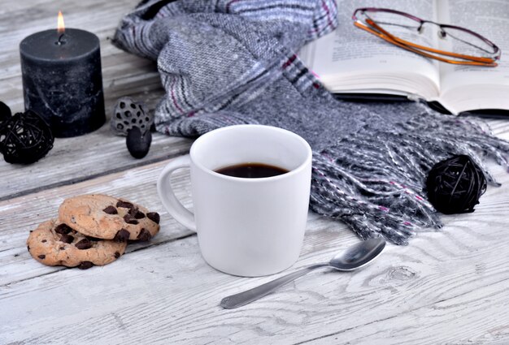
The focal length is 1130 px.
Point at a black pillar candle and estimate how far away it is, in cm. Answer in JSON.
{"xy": [63, 80], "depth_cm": 93.0}
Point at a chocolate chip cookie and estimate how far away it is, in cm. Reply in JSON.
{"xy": [109, 217], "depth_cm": 79.3}
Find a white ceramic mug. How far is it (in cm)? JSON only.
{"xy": [245, 203], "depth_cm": 74.3}
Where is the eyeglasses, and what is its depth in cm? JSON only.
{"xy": [424, 36], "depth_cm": 104.8}
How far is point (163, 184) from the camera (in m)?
0.80
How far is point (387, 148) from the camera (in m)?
0.90
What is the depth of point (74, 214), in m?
0.79
